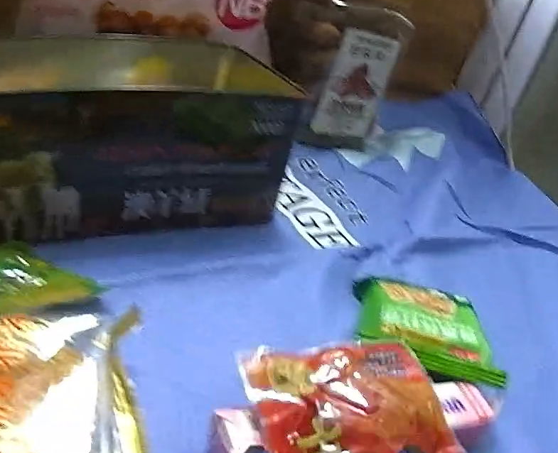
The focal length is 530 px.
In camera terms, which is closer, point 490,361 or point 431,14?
point 490,361

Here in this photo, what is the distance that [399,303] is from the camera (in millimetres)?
248

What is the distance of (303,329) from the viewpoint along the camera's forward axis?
24.5 cm

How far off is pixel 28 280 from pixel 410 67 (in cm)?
50.7

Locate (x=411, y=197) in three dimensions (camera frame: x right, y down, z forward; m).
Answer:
(0.101, -0.024, 0.401)

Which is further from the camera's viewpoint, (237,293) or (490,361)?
(237,293)

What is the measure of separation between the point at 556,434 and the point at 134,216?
0.252 m

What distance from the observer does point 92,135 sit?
0.245m

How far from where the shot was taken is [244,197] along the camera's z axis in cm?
31.0

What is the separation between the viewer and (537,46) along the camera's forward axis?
579 millimetres

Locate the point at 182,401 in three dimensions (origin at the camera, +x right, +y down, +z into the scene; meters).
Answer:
(-0.038, 0.066, 0.195)

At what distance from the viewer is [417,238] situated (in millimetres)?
331

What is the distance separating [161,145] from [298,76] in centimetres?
20.9

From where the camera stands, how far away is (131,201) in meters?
0.276

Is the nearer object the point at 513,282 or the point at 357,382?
the point at 357,382

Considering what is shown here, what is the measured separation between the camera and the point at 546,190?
59.4 cm

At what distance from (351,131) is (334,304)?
0.243m

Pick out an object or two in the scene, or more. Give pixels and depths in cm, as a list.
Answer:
- red snack packet (352,451): 13.8 cm
- open dark tin (103,167): 25.7 cm
